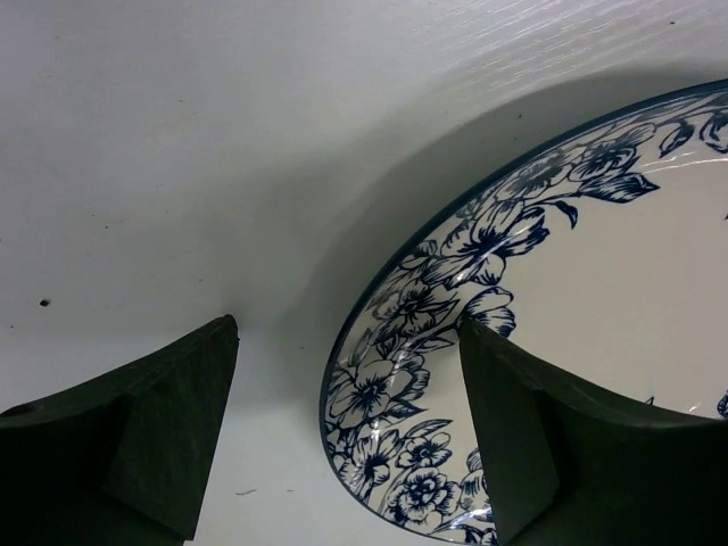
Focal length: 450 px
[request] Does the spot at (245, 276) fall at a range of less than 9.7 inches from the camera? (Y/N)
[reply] Y
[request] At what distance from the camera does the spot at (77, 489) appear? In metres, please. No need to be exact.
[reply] approx. 0.07 metres
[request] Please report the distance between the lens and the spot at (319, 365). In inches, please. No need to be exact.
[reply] approx. 7 inches
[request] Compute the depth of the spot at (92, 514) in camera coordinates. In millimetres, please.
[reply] approx. 72 millimetres
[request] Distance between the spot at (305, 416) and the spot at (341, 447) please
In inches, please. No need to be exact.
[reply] approx. 1 inch
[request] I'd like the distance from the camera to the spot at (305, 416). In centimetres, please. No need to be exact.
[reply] approx. 18 centimetres
